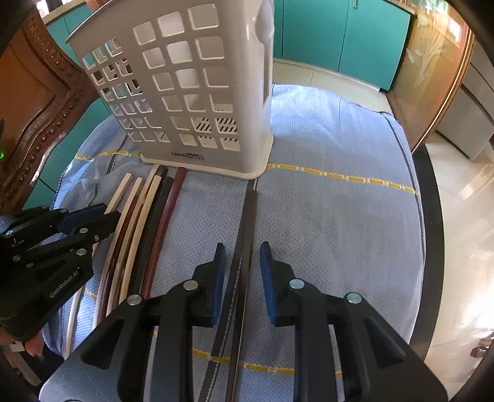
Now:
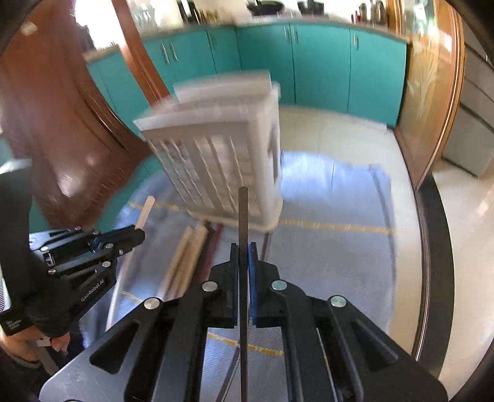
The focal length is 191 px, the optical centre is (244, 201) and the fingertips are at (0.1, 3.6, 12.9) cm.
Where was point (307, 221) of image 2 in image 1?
[309, 167]
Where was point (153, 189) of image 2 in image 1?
[104, 137]
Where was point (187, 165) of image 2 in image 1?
[129, 82]
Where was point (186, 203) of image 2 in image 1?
[135, 142]
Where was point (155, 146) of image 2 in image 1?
[90, 65]
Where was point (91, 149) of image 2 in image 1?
[30, 96]
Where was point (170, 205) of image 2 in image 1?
[120, 151]
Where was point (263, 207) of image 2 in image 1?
[245, 141]
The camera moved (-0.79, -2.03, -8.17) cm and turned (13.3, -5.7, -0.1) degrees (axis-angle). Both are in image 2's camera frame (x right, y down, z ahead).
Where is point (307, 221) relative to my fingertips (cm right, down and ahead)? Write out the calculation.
Match in image 1: (309, 167)
Lens distortion: small
Without the rotation = (309, 167) rotated by (-13.3, 5.7, 0.1) degrees = (330, 211)
Shift in x = 330 - 307 = 23 px
Pixels from centre = 330 - 244 = 86 px
Depth = (focal length × move right - pixels from centre × move ahead) / shift = (191 × (-0.79) - 86 × (-8.17)) / 23 = (-150.89 - (-702.62)) / 23 = 551.73 / 23 = 24.0 cm
Right of the camera ≈ 8.3 cm
Down from the camera ≈ 2.6 cm
From the fingertips = (right, down, depth) - fingertips = (8.3, 2.6, 24.0) - (0.1, 3.6, 12.9) = (8.2, -1.0, 11.1) cm
Is that point where the fingertips would close? no
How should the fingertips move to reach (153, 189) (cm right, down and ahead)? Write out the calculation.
Match in image 1: (104, 137)
Lens distortion: too large to triangulate
Estimated depth ≈ 30.7 cm
Right of the camera ≈ -15.8 cm
Down from the camera ≈ -2.1 cm
From the fingertips = (right, down, depth) - fingertips = (-15.8, -2.1, 30.7) - (0.1, 3.6, 12.9) = (-15.9, -5.7, 17.8) cm
Is that point where the fingertips would close? no
